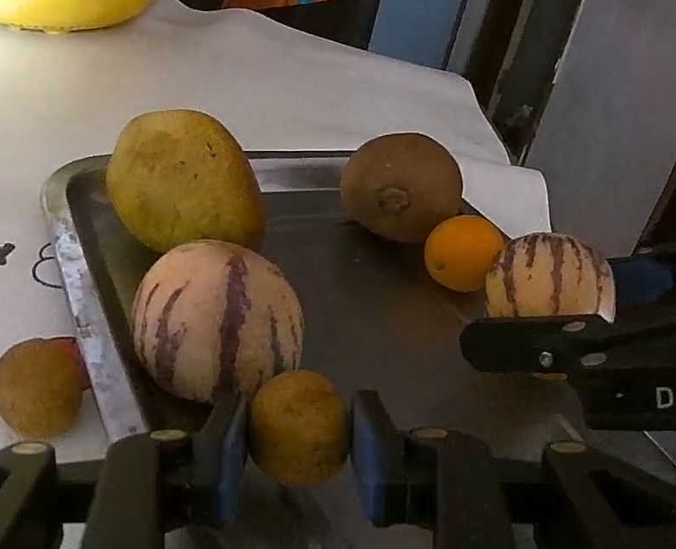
Question: distance camera the small brown fruit at x=299, y=426
Answer: 14 cm

Question: distance camera the spot at x=615, y=234
Answer: 126 cm

Question: I want to know how far the spot at x=185, y=232 is from the camera.
Answer: 23 cm

Question: I need to know: is the spot at x=359, y=135 over 30 cm from the camera? Write 1 for yes and 0 for no.
Answer: 1

Question: Could you check if the spot at x=365, y=0 is closer to the camera than 60 cm? Write 1 for yes and 0 for no.
Answer: 0

Question: Report the depth value at the spot at x=451, y=329.
Answer: 26 cm

